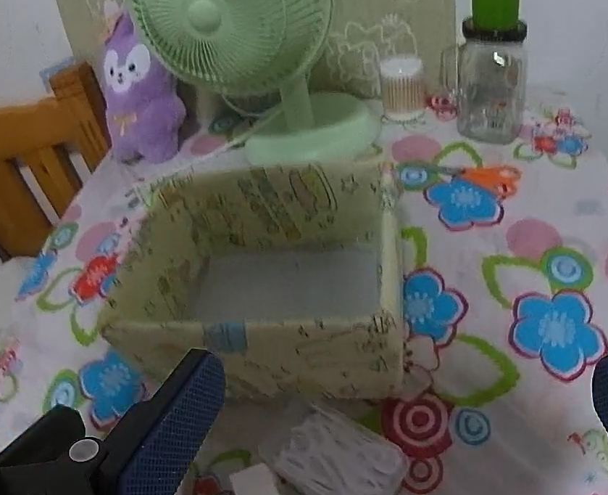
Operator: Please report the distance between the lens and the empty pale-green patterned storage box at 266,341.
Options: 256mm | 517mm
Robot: 256mm
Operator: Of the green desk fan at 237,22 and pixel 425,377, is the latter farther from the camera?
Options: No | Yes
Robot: No
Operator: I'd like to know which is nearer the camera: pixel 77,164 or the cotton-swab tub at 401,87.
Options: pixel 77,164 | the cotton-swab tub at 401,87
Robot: the cotton-swab tub at 401,87
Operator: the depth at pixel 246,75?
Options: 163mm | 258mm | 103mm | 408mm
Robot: 408mm
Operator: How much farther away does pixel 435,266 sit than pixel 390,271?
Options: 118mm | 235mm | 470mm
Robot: 118mm
